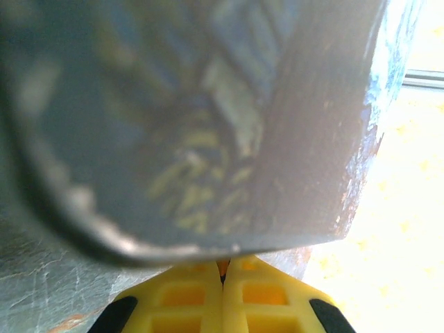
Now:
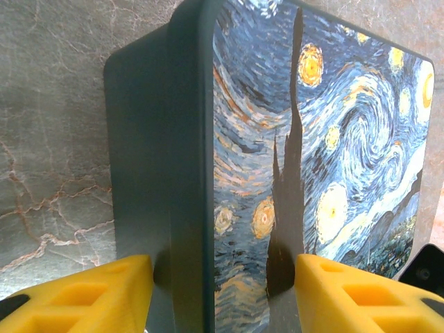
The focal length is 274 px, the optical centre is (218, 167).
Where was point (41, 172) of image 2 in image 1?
out of view
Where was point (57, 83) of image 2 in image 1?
out of view
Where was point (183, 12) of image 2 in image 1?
out of view
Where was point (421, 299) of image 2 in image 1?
on the gripper
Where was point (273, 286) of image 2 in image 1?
moved
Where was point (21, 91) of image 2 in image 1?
out of view
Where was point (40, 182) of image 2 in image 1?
out of view
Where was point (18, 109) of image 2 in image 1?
out of view
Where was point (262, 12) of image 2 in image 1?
out of view
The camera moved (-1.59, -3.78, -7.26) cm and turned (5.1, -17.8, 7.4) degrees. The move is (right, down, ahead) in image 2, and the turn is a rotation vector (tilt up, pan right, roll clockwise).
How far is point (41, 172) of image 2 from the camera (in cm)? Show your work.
Same point in image 1: out of view, so can't triangulate
Depth: about 10.5 cm
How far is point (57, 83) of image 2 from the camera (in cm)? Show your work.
Same point in image 1: out of view, so can't triangulate
Depth: about 10.5 cm
